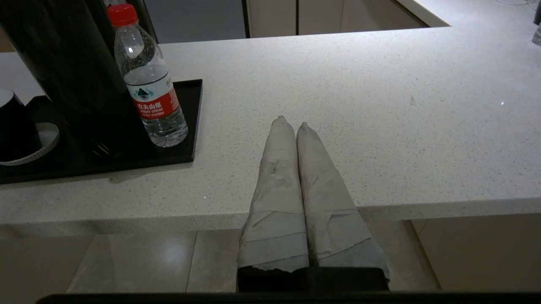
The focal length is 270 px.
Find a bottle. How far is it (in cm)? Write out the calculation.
Pixel: (143, 69)
Edge pixels: (125, 82), (166, 66)
Apparent size = sqrt((166 - 125)**2 + (82 - 66)**2) = 44 px
Actual size ~ 6.0 cm
Depth = focal length * actual size / apparent size = 270 * 6.0 / 44 = 36.8 cm
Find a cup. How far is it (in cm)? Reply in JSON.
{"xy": [19, 136], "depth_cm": 41.4}
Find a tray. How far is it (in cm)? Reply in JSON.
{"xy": [64, 163], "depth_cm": 43.1}
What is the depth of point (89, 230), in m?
0.369
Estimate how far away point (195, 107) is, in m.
0.522
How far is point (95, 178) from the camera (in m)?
0.410
